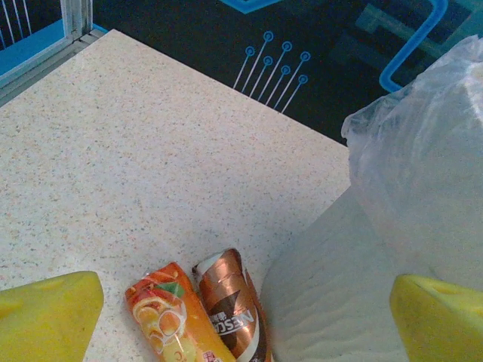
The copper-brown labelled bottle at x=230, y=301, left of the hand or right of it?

left

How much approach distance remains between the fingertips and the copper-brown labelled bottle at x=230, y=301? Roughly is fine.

roughly 14 centimetres

